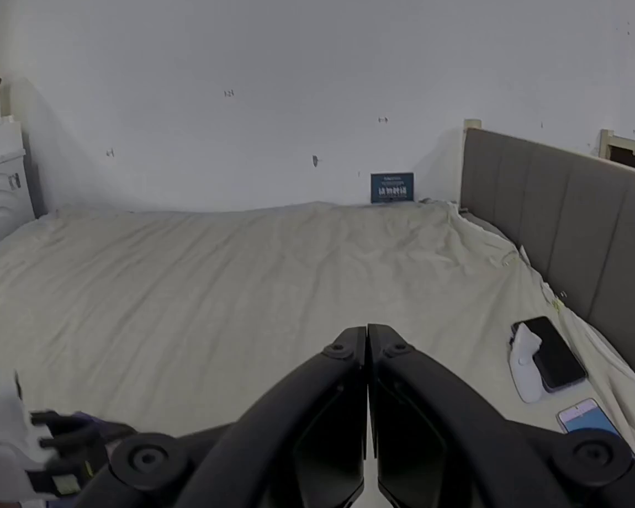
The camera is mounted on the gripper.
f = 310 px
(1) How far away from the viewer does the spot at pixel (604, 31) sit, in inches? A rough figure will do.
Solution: Estimated at 30 in.
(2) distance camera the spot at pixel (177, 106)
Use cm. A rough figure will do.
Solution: 113 cm or so.
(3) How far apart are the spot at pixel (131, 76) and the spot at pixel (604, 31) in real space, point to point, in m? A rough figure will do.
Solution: Close to 2.23 m.
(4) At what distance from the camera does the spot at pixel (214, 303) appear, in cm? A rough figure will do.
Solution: It's roughly 67 cm from the lens.
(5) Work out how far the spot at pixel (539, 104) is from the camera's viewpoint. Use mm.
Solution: 997 mm from the camera.
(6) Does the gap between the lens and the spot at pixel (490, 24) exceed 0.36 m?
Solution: yes
